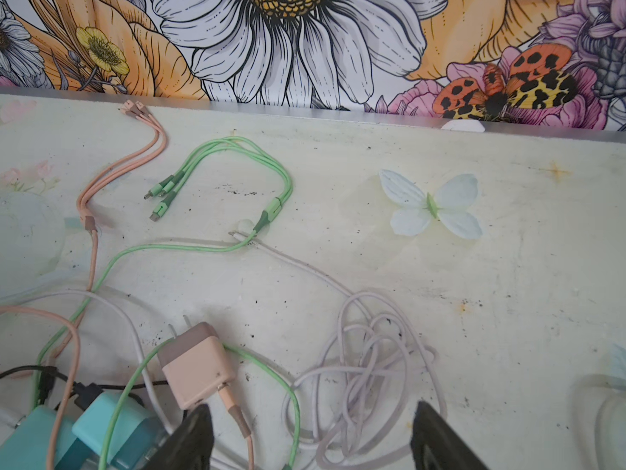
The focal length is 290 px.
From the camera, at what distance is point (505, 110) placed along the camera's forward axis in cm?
37.9

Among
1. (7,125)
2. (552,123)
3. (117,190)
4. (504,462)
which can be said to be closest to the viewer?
(504,462)

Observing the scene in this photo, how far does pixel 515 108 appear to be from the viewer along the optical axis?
375 millimetres

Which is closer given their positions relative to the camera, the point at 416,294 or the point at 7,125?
the point at 416,294

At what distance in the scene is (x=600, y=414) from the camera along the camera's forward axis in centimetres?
20.0

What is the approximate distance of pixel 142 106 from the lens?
40.4 centimetres

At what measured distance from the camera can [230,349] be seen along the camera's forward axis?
0.23m

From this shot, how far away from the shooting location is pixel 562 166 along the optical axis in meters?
0.32

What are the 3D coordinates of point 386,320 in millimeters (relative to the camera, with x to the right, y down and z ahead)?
(63, 70, 242)

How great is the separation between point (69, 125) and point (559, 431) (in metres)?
0.61

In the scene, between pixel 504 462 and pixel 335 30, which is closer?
pixel 504 462

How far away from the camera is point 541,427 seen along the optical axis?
0.646 feet

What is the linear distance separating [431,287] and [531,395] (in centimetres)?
10.1

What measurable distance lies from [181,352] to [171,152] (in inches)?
9.72

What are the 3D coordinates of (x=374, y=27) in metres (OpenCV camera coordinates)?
(0.068, -0.214, 0.332)

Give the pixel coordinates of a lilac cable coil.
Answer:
(371, 373)

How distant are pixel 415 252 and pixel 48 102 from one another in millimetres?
546

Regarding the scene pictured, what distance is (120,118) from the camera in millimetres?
403
